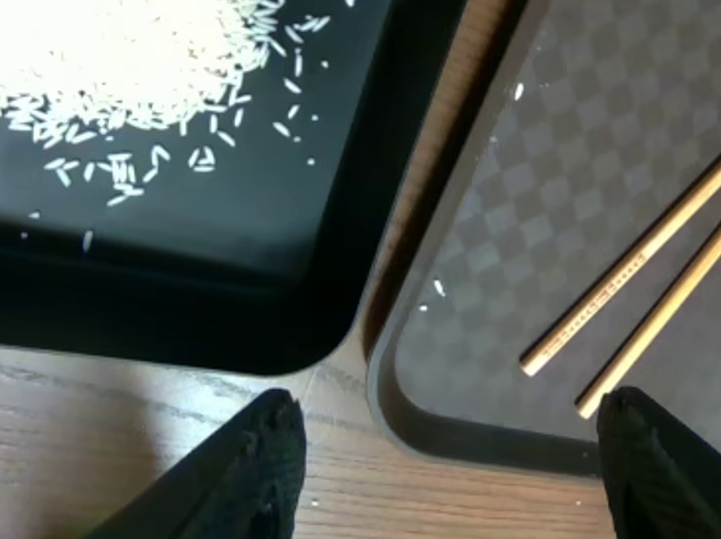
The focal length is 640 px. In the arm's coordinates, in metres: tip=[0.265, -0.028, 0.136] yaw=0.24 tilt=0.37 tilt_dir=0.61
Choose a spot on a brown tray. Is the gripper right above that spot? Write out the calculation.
Brown tray: at (652, 54)
Where the gripper would land: (298, 163)
Error right in the image ~ 0.141 m
Error up in the image ~ 0.035 m
Image right, in the arm's axes = (cos(yaw), sin(yaw)) = (cos(0.24), sin(0.24)) = (0.971, 0.238)
Image up, in the arm's axes = (-sin(yaw), cos(yaw)) = (-0.238, 0.971)
Move = error right * image right + error up * image up = 0.141 * (0.971, 0.238) + 0.035 * (-0.238, 0.971) = (0.129, 0.068) m
New position = tip + move = (0.265, -0.028) + (0.129, 0.068) = (0.394, 0.040) m
Length of the move = sqrt(0.129**2 + 0.068**2) = 0.146 m
Lined up (within 0.02 m)? 0.146 >= 0.02, so no
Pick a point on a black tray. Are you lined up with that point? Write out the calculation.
Black tray: at (214, 283)
Where the gripper would land: (298, 163)
Error right in the image ~ -0.032 m
Error up in the image ~ -0.043 m
Image right, in the arm's axes = (cos(yaw), sin(yaw)) = (cos(0.24), sin(0.24)) = (0.971, 0.238)
Image up, in the arm's axes = (-sin(yaw), cos(yaw)) = (-0.238, 0.971)
Move = error right * image right + error up * image up = -0.032 * (0.971, 0.238) + (-0.043) * (-0.238, 0.971) = (-0.021, -0.049) m
New position = tip + move = (0.265, -0.028) + (-0.021, -0.049) = (0.244, -0.077) m
Length of the move = sqrt((-0.021)**2 + (-0.049)**2) = 0.053 m
Lined up (within 0.02 m)? 0.053 >= 0.02, so no
